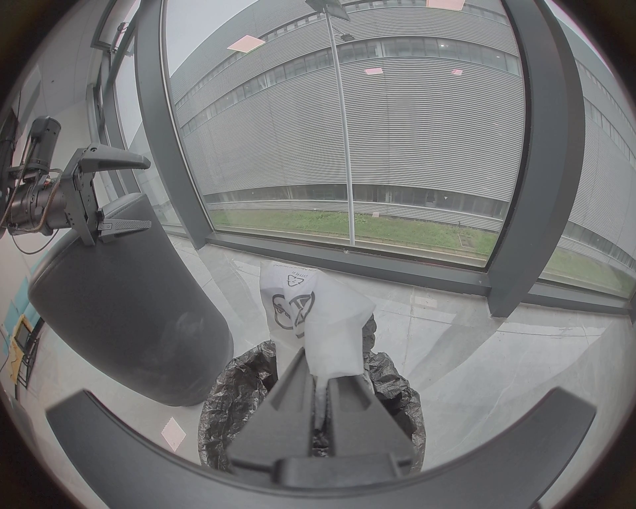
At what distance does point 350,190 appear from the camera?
0.525m

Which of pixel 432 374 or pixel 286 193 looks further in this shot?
pixel 286 193

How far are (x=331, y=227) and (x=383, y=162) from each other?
0.292m

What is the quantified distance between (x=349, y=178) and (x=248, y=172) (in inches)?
16.87

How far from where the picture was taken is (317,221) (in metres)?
0.651

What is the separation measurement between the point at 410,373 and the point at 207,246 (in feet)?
3.818

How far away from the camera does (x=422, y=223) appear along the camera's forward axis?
1.579 feet

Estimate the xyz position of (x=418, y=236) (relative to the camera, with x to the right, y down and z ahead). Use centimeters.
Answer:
(32.6, -6.1, 51.2)

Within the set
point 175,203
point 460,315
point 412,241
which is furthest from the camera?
point 175,203

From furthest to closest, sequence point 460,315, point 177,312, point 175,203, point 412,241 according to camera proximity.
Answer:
1. point 175,203
2. point 412,241
3. point 460,315
4. point 177,312

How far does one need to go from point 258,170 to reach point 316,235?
1.161ft

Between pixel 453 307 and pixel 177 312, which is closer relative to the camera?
pixel 177 312

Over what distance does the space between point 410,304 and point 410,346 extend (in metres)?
0.135

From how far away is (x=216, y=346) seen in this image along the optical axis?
13.31 inches

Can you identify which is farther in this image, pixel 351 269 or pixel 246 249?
pixel 246 249

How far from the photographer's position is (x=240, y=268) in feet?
2.414

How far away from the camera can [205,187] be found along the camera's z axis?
82.1 cm

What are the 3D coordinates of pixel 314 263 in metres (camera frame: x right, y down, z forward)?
(-0.015, 0.031, 0.670)

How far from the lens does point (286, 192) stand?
2.072 ft

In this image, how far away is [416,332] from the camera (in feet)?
1.309

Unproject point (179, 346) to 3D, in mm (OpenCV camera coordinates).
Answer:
(-254, 166, 238)

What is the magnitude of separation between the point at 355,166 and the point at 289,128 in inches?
9.93

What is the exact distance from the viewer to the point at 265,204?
2.338 feet
